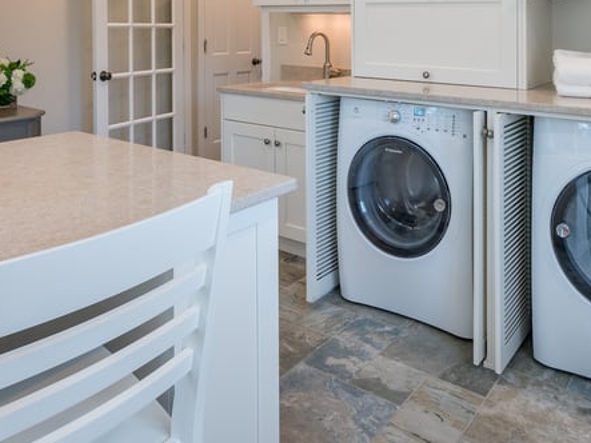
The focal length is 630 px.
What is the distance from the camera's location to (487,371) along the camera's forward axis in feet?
7.77

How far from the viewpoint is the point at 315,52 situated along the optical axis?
4111 millimetres

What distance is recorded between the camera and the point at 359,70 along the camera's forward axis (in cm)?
313

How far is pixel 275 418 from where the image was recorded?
1631mm

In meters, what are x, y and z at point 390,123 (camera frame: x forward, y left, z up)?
(2.59, -0.40, 0.42)

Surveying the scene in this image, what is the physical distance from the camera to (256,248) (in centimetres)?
148

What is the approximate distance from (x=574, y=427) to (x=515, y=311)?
52 centimetres

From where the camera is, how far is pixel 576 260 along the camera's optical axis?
7.24 ft

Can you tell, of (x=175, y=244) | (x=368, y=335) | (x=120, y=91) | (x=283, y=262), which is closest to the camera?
(x=175, y=244)

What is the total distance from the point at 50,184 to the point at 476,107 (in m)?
1.50

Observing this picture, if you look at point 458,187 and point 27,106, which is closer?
point 458,187

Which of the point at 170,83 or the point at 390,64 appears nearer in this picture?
the point at 390,64

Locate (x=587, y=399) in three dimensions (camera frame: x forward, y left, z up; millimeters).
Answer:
(2164, -1007, -607)

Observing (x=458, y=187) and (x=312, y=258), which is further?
(x=312, y=258)

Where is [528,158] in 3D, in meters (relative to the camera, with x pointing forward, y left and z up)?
(2.44, -0.93, 0.25)

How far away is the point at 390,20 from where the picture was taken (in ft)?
9.70

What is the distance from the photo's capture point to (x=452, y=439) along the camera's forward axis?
6.56ft

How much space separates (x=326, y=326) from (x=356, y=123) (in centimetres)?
89

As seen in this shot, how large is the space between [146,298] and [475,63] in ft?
7.20

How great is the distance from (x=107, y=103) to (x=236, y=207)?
3.18 metres

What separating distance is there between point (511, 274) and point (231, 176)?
1.34 metres

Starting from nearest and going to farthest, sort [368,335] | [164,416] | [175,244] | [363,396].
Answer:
[175,244]
[164,416]
[363,396]
[368,335]

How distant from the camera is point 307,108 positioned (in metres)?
2.78
